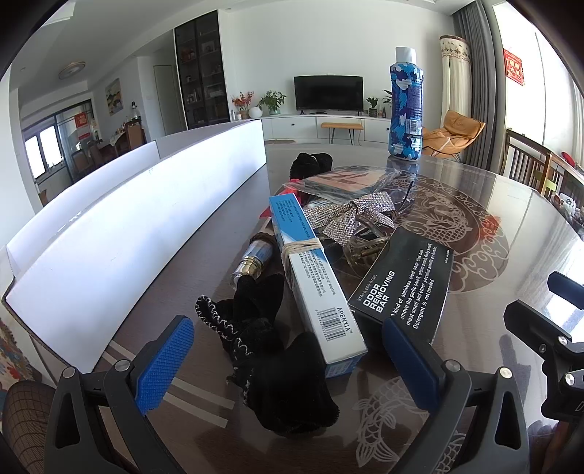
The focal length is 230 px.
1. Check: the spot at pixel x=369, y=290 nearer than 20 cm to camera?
yes
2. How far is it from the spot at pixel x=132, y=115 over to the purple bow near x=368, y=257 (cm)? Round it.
The camera can't see the purple bow from here.
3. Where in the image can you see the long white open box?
x=120, y=233
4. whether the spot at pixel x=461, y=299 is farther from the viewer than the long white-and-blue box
yes
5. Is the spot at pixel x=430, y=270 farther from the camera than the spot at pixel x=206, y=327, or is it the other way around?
the spot at pixel x=206, y=327
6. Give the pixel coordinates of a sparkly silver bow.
x=343, y=215
